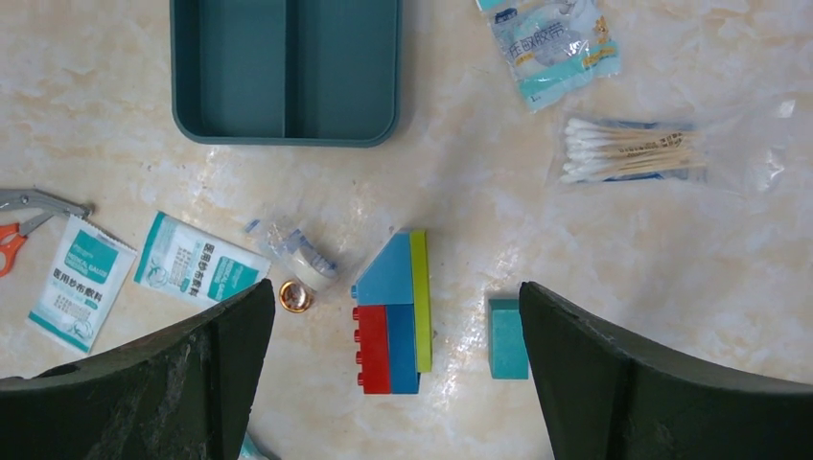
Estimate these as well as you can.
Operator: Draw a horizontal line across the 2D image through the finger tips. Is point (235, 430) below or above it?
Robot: Below.
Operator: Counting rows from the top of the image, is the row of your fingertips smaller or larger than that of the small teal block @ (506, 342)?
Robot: Smaller.
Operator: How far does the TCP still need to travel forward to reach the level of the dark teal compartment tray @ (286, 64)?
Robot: 193 mm.
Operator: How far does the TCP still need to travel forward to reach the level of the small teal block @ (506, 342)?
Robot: 45 mm.
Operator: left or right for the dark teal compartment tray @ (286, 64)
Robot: Left.
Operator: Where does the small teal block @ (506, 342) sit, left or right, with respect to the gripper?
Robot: Right.
